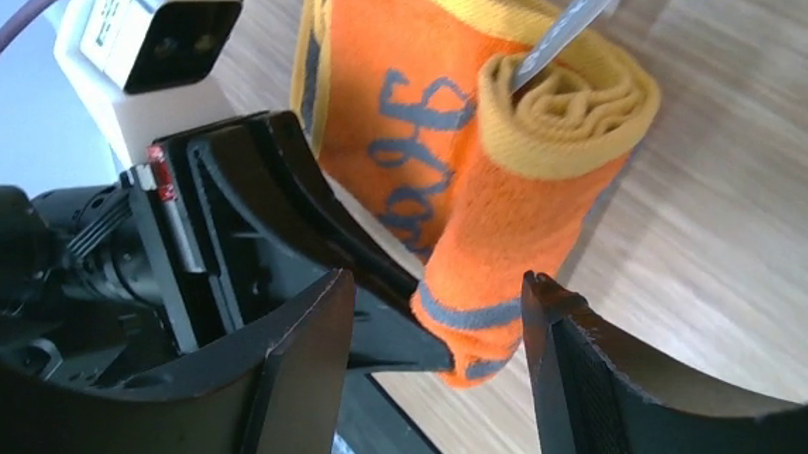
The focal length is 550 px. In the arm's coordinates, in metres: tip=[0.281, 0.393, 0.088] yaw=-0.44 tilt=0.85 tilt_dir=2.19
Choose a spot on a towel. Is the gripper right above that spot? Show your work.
Towel: at (482, 176)
Where the gripper would land: (509, 240)
Offset right in the image ≈ -0.007 m
Offset up in the image ≈ 0.020 m
Image right, in the arm's axes = (cos(yaw), sin(yaw)) = (cos(-0.44), sin(-0.44)) = (0.905, -0.426)
Image up, in the arm's axes = (-sin(yaw), cos(yaw)) = (0.426, 0.905)
Move = offset right × image right + offset up × image up = -0.007 × (0.905, -0.426) + 0.020 × (0.426, 0.905) = (0.002, 0.021) m
Target = tip + move = (0.281, 0.393) + (0.002, 0.021) = (0.283, 0.414) m
Distance to move = √(0.002² + 0.021²) = 0.021 m
Lined up (within 0.02 m)? 0.021 ≥ 0.02, so no
